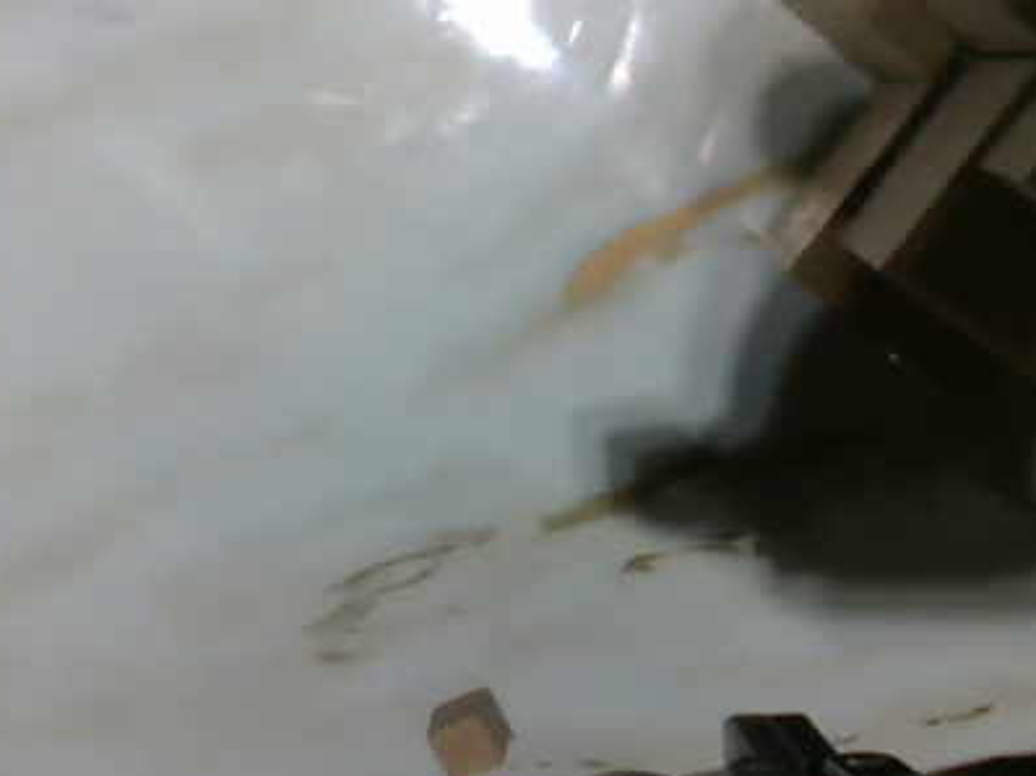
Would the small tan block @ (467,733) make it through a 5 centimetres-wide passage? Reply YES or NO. YES
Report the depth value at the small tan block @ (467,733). I'd say 37.7 centimetres.
